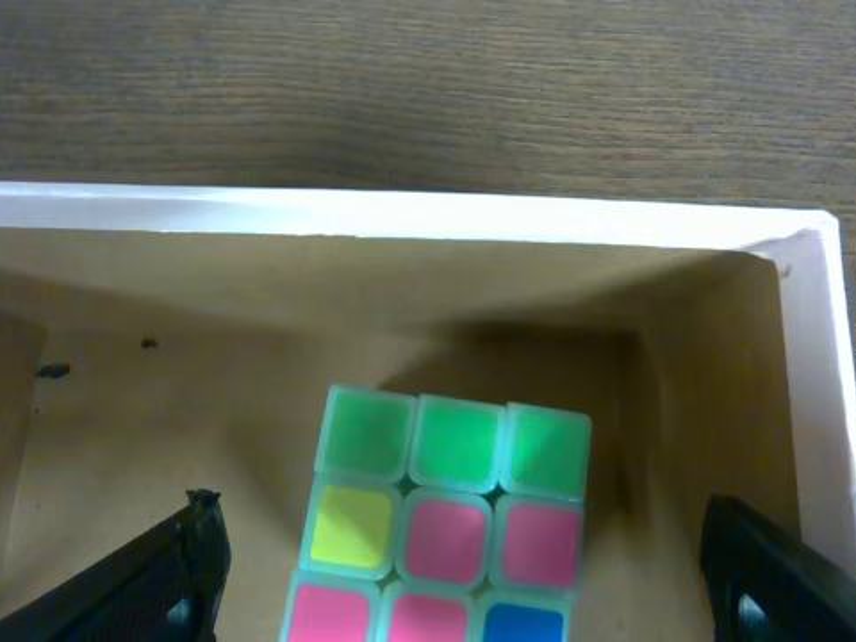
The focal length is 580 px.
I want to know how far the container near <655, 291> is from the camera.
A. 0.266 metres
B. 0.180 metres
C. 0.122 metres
C
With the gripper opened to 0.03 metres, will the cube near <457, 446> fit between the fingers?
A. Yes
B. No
A
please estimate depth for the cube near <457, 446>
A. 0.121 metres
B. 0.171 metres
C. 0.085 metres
A
